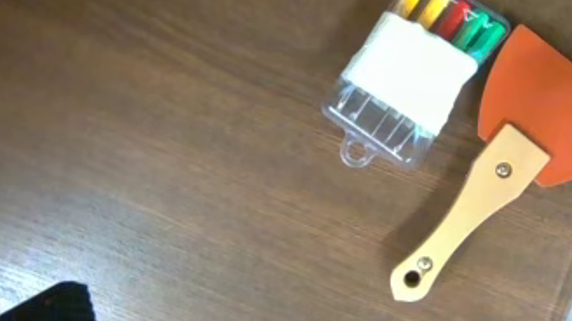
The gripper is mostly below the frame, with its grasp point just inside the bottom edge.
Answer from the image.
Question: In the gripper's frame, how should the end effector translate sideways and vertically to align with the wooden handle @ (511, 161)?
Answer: 8.8 cm to the right, 10.9 cm down.

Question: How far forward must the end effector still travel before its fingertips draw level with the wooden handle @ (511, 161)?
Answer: 22.8 cm.

